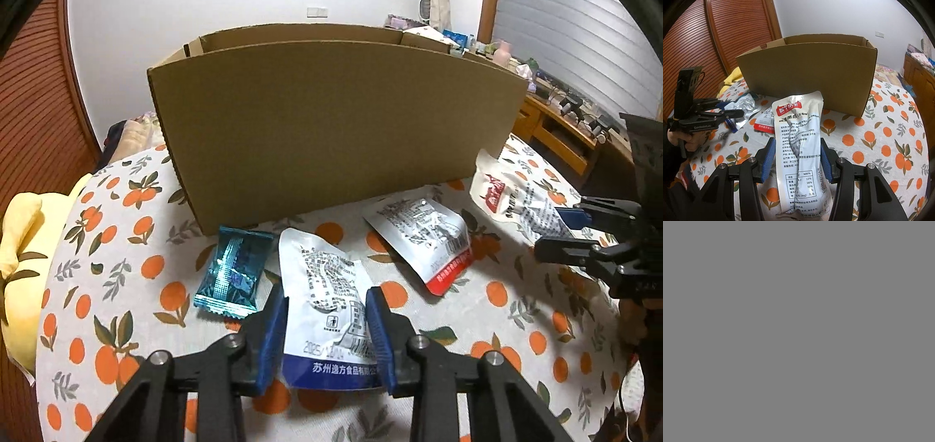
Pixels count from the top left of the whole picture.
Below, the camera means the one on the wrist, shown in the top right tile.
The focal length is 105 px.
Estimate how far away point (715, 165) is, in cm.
13.9
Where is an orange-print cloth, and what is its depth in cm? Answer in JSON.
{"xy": [884, 136], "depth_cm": 12.6}
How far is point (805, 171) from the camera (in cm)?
8.3
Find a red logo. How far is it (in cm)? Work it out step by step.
Position in the image: (789, 108)
Opposite edges: (776, 111), (801, 103)
Apparent size = √((801 - 776)² + (111 - 103)²) = 26 px
Real size ≈ 3.7 cm
Depth = focal length × real size / apparent size = 105 × 3.7 / 26 = 14.9 cm
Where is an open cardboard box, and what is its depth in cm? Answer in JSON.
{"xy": [807, 76], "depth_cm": 16.2}
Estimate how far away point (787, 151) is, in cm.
11.0
